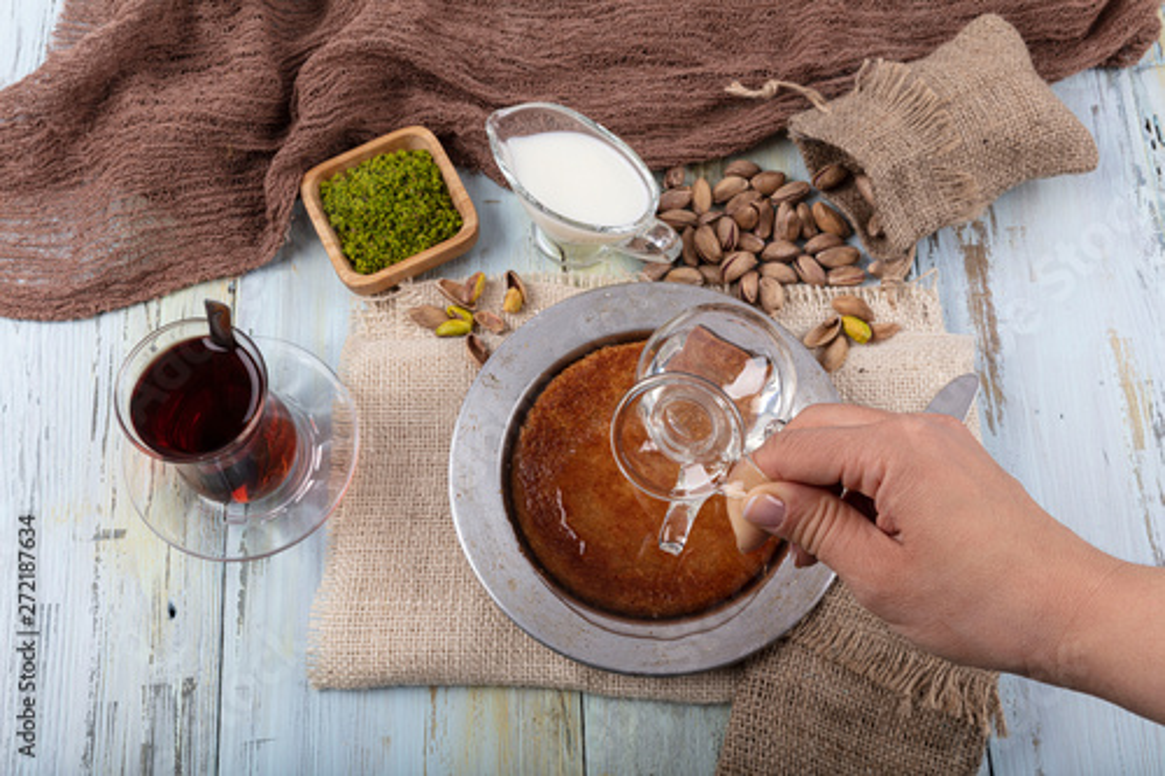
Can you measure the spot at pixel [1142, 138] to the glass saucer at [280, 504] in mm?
roughly 485 millimetres
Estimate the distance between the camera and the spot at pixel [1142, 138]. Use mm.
roughly 665 millimetres
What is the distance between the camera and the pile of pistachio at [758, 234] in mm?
roughly 640 millimetres
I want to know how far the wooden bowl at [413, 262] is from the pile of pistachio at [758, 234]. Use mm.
roughly 176 millimetres
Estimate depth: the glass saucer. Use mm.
roughly 580 millimetres
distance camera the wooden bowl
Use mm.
roughly 617 millimetres
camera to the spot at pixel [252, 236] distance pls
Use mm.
roughly 648 millimetres
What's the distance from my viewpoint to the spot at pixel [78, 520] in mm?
roughly 621 millimetres
